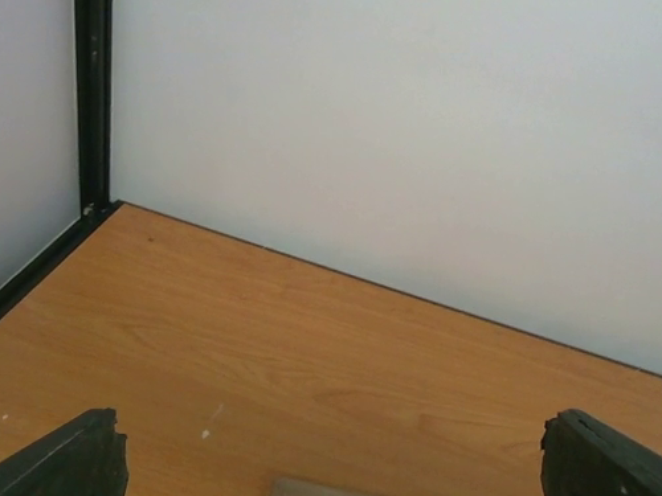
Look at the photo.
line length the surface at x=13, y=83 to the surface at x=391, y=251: 45.6 cm
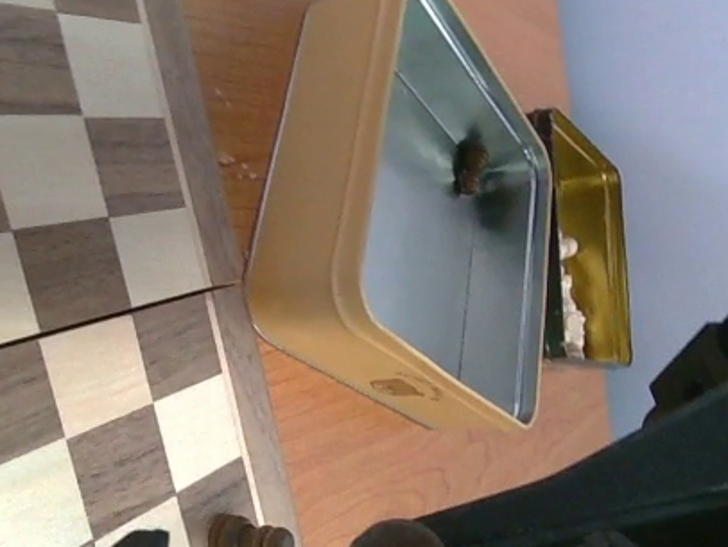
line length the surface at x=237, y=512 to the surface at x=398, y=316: 17.0 cm
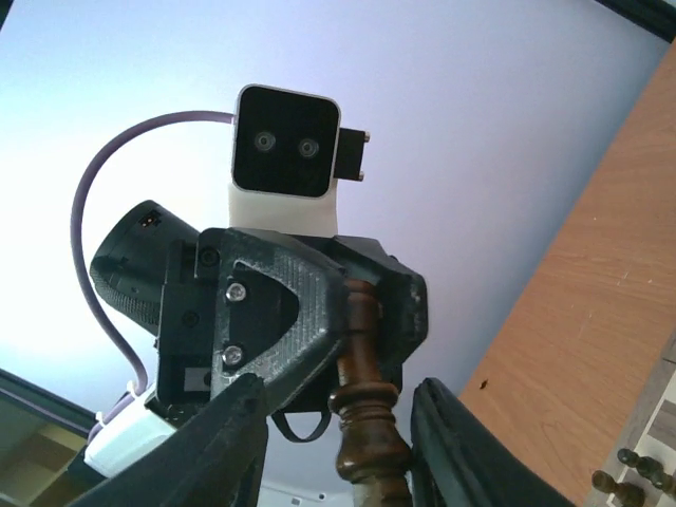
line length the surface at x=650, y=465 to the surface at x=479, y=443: 32.8 cm
